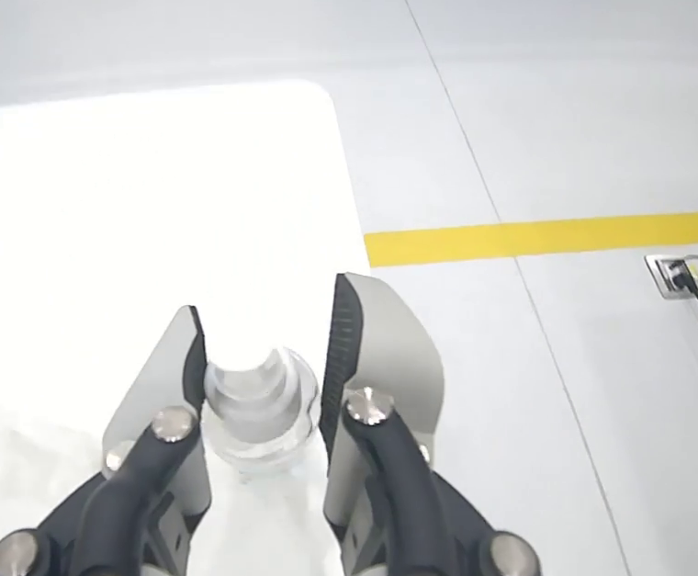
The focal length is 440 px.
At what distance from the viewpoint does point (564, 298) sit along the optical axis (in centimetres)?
102.1

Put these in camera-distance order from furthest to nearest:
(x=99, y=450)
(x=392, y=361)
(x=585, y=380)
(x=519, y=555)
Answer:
(x=585, y=380) → (x=99, y=450) → (x=392, y=361) → (x=519, y=555)

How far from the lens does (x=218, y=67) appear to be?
1.301 m

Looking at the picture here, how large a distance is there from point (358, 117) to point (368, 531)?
1.280 metres

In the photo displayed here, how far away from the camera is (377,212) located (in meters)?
1.087

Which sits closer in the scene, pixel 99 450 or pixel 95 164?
pixel 99 450

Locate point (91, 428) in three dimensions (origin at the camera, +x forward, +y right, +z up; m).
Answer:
(0.220, -0.138, -0.078)

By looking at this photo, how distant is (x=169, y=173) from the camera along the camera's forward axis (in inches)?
11.95

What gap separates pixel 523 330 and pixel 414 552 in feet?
3.185

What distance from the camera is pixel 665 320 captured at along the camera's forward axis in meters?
1.026

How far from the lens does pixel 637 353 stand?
97.4 cm

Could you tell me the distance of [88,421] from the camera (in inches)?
8.74

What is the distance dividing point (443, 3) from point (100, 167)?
1.661 metres

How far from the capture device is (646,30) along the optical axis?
165.0 centimetres

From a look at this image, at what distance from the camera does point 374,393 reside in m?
0.089

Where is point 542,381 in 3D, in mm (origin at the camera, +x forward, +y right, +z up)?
(912, 372, -192)

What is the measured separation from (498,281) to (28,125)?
92.2 cm

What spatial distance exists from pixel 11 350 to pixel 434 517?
26.6 centimetres

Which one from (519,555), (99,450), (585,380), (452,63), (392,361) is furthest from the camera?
(452,63)

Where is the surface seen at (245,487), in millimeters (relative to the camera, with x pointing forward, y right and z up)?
(219, -53, -103)

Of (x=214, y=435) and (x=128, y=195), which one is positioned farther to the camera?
(x=128, y=195)

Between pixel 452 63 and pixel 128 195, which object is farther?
pixel 452 63

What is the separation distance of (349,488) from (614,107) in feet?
5.368
